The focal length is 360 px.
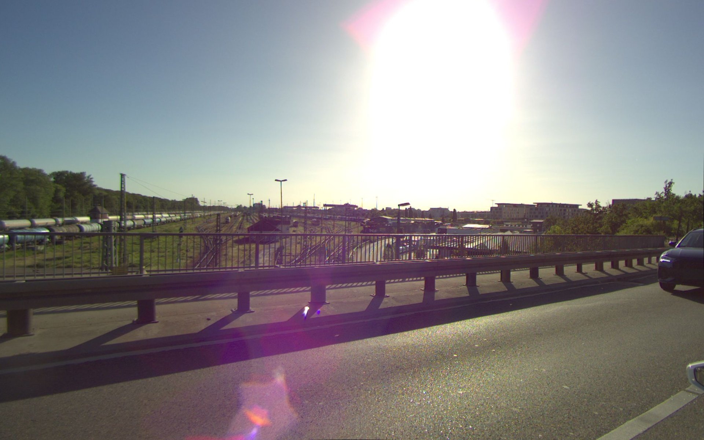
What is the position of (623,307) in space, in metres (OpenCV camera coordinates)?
(5.05, 1.52, 6.77)

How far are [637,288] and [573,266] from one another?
10.9 ft

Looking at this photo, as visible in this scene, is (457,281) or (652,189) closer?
(457,281)

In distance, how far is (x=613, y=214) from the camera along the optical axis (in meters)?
65.9

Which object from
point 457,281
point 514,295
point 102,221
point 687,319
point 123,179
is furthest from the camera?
point 123,179

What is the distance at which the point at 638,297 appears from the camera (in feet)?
25.3

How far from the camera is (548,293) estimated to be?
8.05 m

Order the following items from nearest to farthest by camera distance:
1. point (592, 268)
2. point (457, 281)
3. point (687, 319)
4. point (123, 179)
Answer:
point (687, 319) < point (457, 281) < point (592, 268) < point (123, 179)

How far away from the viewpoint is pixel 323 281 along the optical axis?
20.4ft

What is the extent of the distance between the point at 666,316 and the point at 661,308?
856 mm

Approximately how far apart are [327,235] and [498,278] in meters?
4.46

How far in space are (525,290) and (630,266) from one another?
7.62 metres

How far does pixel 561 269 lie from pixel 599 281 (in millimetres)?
1436

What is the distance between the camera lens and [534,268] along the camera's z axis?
989 cm

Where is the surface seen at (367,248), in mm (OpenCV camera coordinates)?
(367, 702, 10226)

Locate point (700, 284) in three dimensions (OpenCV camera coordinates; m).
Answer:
(9.41, 1.61, 9.82)

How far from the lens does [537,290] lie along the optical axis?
820 cm

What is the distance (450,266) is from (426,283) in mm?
600

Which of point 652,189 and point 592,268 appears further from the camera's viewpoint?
point 652,189

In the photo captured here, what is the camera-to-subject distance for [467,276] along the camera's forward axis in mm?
8450

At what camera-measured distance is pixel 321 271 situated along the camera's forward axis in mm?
6117

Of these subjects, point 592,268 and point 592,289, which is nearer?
point 592,289

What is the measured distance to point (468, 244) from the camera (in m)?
12.6
